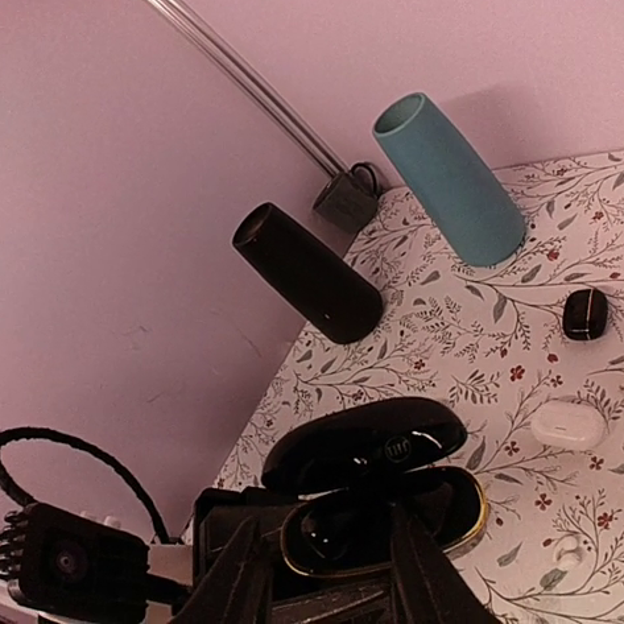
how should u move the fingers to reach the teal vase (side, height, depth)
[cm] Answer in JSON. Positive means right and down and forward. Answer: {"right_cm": 13.1, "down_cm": -1.7, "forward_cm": 39.6}
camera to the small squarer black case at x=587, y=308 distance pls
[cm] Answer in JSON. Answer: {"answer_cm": 37.2}
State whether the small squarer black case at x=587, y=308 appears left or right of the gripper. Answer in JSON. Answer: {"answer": "right"}
